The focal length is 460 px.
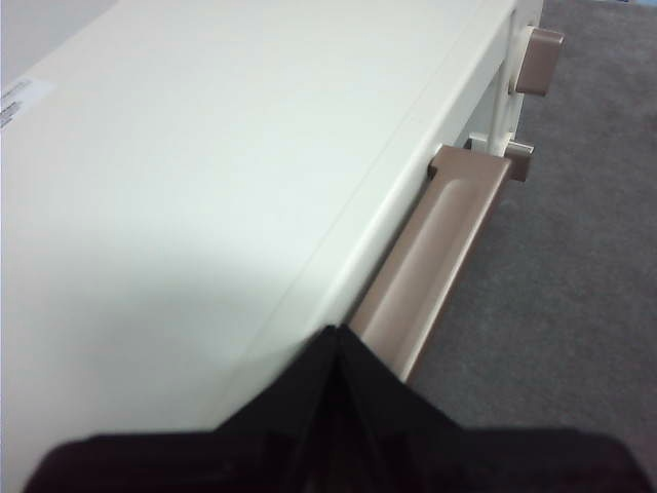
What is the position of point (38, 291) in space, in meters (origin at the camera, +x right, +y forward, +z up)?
(-0.098, 0.154, -0.014)

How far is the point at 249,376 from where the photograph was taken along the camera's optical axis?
0.128 m

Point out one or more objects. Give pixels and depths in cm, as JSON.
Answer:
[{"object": "handle", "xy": [431, 257], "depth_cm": 15.3}]

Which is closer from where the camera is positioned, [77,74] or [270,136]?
[270,136]

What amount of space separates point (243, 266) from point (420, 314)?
0.057 m

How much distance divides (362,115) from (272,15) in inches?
3.34

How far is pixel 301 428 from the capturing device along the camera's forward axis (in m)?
0.079

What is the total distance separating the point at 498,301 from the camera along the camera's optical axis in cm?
34.9

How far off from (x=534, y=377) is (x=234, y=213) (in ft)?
0.817

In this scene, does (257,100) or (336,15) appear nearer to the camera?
(257,100)

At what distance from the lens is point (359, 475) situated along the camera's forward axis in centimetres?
9.4

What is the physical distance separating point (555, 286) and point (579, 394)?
0.081m

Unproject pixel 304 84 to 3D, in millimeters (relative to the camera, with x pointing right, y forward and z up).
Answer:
(-13, 191, 66)

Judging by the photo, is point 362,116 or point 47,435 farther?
point 362,116

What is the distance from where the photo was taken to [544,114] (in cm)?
45.3

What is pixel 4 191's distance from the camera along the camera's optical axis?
0.602 feet

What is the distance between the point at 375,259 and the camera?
6.12 inches

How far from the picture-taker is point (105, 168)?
0.594 feet
